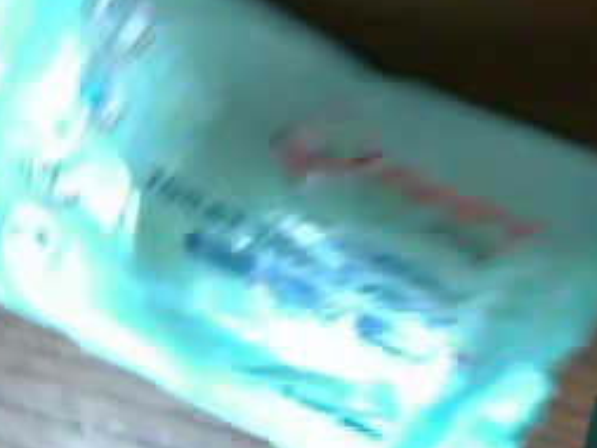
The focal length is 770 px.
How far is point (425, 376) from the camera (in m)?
0.133
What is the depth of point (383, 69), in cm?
15.7
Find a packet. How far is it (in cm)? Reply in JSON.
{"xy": [307, 239], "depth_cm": 13.1}
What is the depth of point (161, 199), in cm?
13.8
